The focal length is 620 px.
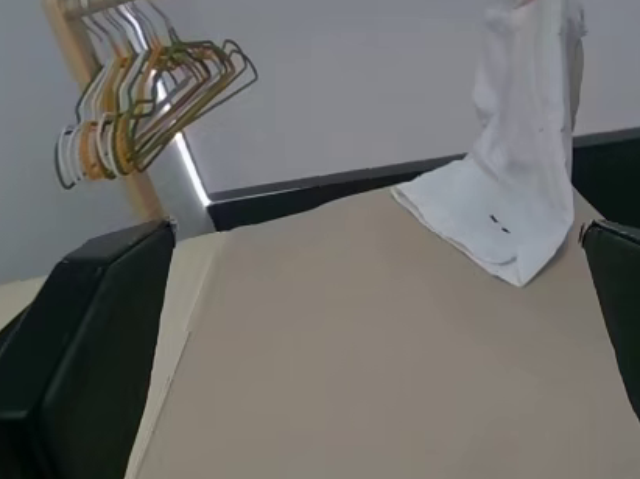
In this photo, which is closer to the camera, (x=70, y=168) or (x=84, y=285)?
(x=84, y=285)

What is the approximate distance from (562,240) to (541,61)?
0.506 feet

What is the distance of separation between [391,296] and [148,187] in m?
0.395

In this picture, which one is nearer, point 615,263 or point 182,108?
point 615,263

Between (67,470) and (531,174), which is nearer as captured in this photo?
(67,470)

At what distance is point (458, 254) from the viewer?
1.852ft

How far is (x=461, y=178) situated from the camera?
0.687 m

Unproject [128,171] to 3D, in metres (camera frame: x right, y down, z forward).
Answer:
(-0.203, -0.072, 0.646)

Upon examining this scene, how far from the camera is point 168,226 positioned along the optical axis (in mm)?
98

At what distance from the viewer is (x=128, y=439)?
3.18 inches

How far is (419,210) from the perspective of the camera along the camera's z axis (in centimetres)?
66.3

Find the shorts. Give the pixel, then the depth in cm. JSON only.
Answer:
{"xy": [516, 137], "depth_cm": 57.0}

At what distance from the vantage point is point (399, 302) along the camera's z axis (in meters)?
0.519

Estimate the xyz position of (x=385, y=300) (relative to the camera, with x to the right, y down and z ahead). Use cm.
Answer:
(5.5, 5.2, 52.7)

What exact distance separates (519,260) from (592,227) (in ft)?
1.437

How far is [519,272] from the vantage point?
1.662 ft

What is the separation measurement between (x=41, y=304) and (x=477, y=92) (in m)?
0.571

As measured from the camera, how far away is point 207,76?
0.786 meters
